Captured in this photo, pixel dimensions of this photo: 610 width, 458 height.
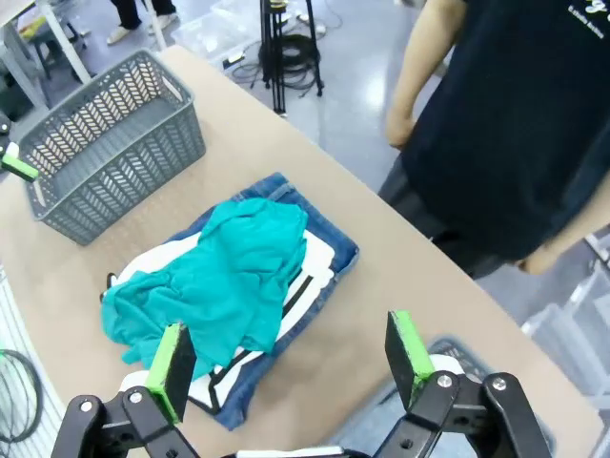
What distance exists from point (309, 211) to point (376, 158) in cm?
121.2

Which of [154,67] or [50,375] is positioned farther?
[154,67]

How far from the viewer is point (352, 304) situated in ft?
1.510

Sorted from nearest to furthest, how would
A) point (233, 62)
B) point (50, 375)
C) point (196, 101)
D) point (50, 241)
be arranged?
point (50, 375), point (50, 241), point (196, 101), point (233, 62)

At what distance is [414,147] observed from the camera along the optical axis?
1.973 ft

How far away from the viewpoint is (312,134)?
64.90 inches

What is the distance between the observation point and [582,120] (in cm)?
30.7

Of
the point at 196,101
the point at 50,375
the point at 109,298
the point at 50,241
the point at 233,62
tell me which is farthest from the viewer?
the point at 233,62

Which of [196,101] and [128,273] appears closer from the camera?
[128,273]

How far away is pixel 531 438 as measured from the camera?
0.064 meters

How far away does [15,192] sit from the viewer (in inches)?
21.69

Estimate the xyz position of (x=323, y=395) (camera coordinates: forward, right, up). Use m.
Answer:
(0.414, 0.023, -0.202)

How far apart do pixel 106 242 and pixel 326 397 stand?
1.354 ft

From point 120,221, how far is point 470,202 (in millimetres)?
586

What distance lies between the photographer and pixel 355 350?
1.432 feet

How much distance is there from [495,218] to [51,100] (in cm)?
259.2

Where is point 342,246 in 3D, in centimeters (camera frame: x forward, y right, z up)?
(45.2, 4.9, -1.1)

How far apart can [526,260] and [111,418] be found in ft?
2.361

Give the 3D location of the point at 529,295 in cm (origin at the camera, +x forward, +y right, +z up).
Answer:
(130.9, 100.2, -25.6)

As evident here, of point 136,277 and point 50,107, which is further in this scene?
point 50,107

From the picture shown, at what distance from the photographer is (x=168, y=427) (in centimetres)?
7.7

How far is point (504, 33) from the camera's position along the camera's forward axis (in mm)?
329

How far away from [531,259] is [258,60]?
1840 mm
